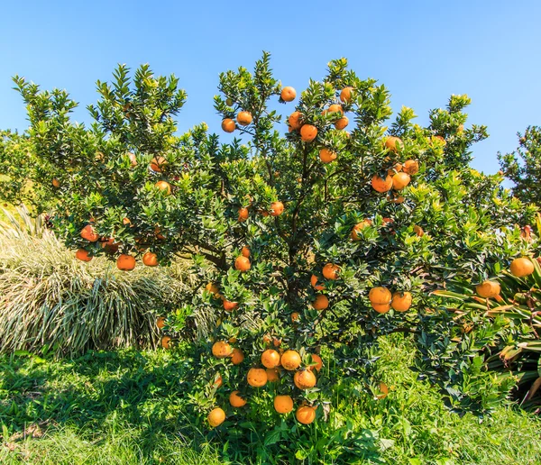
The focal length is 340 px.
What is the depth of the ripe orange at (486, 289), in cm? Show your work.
Opposite edges: (475, 289), (500, 289)
True size ≈ 13.8 cm
Size in the image = 500 - 475 = 25 px
Distance = focal length × true size / size in the image = 340 × 13.8 / 25 = 187.7 cm
